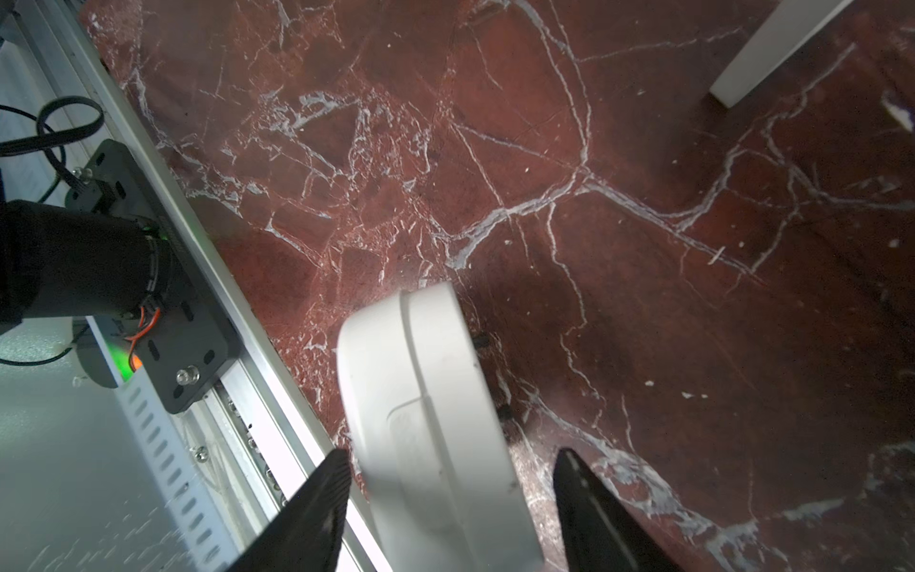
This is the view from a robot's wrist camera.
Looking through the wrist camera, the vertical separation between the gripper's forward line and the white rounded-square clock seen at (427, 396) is 2.6 centimetres up.
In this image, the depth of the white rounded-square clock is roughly 8.3 centimetres.
